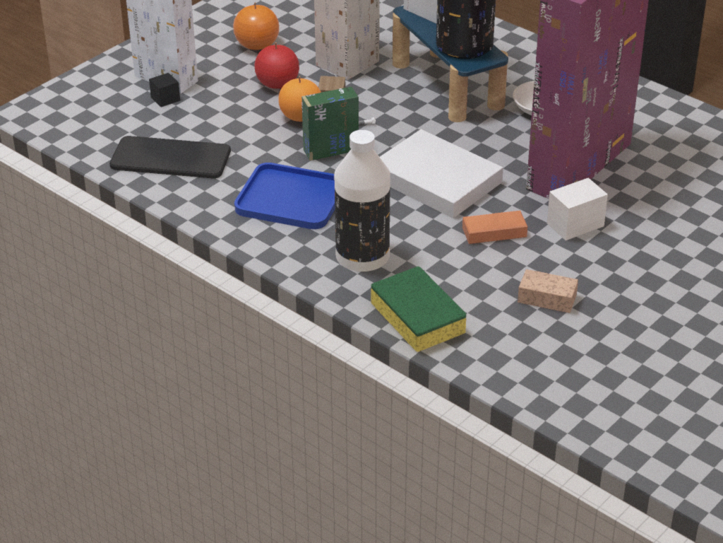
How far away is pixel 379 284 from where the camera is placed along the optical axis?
6.327 ft

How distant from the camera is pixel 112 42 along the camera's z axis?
3.525 meters

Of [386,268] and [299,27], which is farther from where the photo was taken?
[299,27]

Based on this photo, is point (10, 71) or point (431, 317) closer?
point (431, 317)

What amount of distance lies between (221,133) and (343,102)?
0.663 feet

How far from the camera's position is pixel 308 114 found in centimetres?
214.1

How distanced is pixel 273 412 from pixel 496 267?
636mm

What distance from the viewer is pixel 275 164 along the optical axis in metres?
2.164

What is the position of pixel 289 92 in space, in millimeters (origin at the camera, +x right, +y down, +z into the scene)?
(-102, -252, 2232)

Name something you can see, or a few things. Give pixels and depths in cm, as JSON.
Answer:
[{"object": "box", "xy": [548, 290], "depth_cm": 192.6}, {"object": "sponge", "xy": [418, 308], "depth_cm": 189.3}]

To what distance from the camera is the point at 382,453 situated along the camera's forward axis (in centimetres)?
134.7

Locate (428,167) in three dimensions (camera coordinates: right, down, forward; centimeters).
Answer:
(9.0, -14.1, 213.1)

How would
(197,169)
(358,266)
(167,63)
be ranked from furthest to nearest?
(167,63) > (197,169) > (358,266)

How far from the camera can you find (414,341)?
6.135 ft

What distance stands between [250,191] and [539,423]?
56.6 cm

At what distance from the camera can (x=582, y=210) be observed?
2.030 metres

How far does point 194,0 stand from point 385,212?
2.576 meters

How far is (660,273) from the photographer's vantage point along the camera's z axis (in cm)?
199.3
